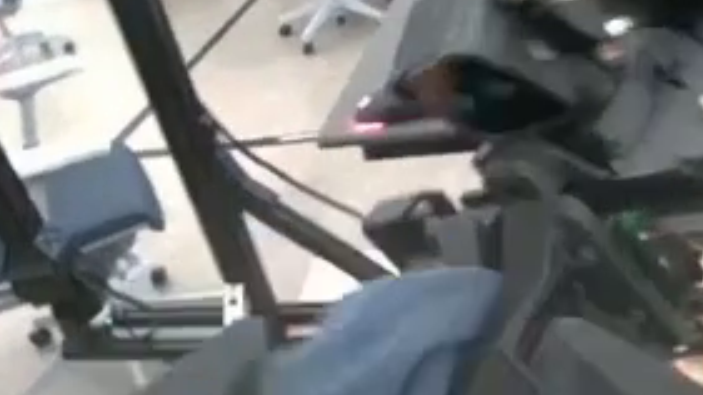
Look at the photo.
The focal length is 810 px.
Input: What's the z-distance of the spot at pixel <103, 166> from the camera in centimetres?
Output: 209.5
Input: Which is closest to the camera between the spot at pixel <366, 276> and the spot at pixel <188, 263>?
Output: spot at pixel <366, 276>
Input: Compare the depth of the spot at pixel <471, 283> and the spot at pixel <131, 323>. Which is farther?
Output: spot at pixel <131, 323>
